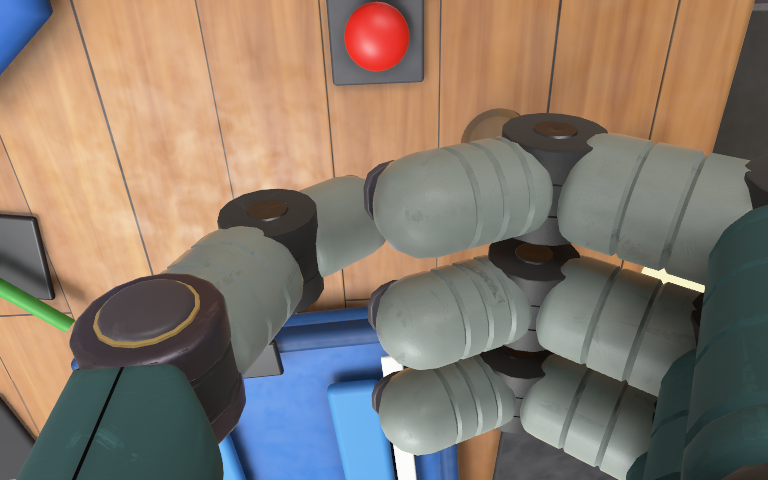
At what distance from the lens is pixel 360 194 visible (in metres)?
0.18

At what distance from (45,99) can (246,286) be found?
61.8cm

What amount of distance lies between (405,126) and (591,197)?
54.5cm

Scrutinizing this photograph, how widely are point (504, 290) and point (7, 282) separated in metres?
0.76

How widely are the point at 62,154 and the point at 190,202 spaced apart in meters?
0.16

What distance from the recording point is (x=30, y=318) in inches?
30.58

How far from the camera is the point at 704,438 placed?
0.224ft

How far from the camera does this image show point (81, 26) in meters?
0.59

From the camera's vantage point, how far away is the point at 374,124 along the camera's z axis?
0.65m

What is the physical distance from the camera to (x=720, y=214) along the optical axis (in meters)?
0.11

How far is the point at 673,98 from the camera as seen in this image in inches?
25.34

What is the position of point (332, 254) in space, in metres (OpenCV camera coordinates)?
(-0.017, 0.005, 0.177)

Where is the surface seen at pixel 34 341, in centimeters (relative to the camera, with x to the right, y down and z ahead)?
(-51.3, 14.9, 79.8)

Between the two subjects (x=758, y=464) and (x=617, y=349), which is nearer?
(x=758, y=464)

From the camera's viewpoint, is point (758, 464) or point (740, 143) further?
point (740, 143)

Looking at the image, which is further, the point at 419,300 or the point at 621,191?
the point at 419,300

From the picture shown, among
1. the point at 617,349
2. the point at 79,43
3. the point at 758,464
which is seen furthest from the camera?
the point at 79,43

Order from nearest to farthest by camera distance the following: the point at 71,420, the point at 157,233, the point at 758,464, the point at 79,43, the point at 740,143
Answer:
1. the point at 758,464
2. the point at 71,420
3. the point at 79,43
4. the point at 157,233
5. the point at 740,143

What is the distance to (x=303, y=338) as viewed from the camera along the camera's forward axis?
73.6 cm

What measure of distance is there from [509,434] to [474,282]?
836mm

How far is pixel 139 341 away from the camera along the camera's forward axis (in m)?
0.12

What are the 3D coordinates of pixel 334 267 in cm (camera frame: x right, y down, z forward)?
(-1.7, 0.9, 18.2)

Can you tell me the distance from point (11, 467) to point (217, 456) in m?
1.05
